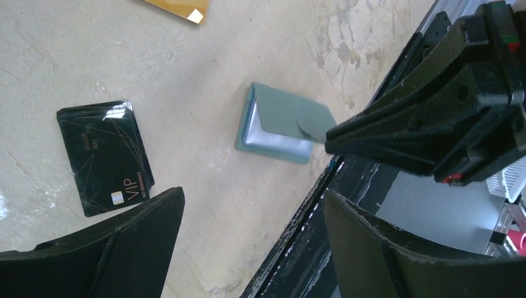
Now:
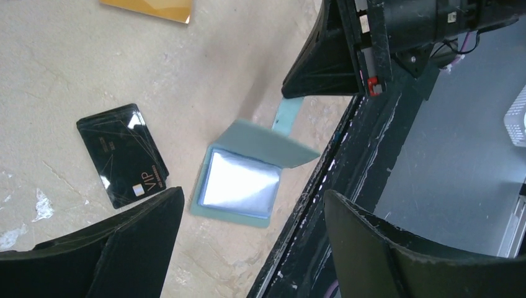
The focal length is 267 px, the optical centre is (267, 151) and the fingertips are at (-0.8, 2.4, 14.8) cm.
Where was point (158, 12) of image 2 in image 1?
[170, 7]
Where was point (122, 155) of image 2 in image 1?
[105, 156]
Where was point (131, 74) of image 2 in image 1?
[130, 67]
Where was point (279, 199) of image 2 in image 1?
[267, 223]
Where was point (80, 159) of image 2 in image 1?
[53, 155]
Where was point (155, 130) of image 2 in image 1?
[146, 133]
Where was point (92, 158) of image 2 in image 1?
[69, 154]
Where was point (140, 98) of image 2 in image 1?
[135, 95]
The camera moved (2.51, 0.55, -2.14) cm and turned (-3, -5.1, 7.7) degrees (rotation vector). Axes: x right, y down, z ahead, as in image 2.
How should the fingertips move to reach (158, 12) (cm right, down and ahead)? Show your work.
Same point in image 1: (170, 7)
Lens distortion: small
Without the rotation = (170, 7) rotated by (3, 5.1, -7.7) degrees = (175, 6)
Shift in x = 175 - 158 = 17 px
Pixels from centre = 175 - 267 = -92 px
Depth = (focal length × move right - pixels from centre × move ahead) / shift = (267 × 2.51 - (-92) × (-2.14)) / 17 = (670.17 - 196.88) / 17 = 473.29 / 17 = 27.8 cm
Right of the camera = (x - centre x) × depth / focal length = (158 - 267) × 27.8 / 267 = -11.3 cm
Down from the camera = (y - centre y) × depth / focal length = (12 - 151) × 27.8 / 267 = -14.5 cm
From the fingertips = (right, down, depth) - fingertips = (-11.3, -14.5, 27.8) - (-0.8, 2.4, 14.8) = (-10.5, -16.9, 13.0) cm
Would the fingertips close on that exact spot? no
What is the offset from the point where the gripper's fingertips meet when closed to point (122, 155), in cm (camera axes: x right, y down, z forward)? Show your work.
Same point in image 1: (105, 156)
Lens distortion: small
Without the rotation = (105, 156) rotated by (3, 5.1, -7.7) degrees = (137, 161)
Shift in x = 137 - 122 = 15 px
Pixels from centre = 137 - 267 = -130 px
Depth = (focal length × move right - pixels from centre × move ahead) / shift = (267 × 2.51 - (-130) × (-2.14)) / 15 = (670.17 - 278.2) / 15 = 391.97 / 15 = 26.1 cm
Right of the camera = (x - centre x) × depth / focal length = (122 - 267) × 26.1 / 267 = -14.2 cm
Down from the camera = (y - centre y) × depth / focal length = (155 - 151) × 26.1 / 267 = 0.4 cm
From the fingertips = (right, down, depth) - fingertips = (-14.2, 0.4, 26.1) - (-0.8, 2.4, 14.8) = (-13.4, -2.0, 11.3) cm
Would the fingertips close on that exact spot? no
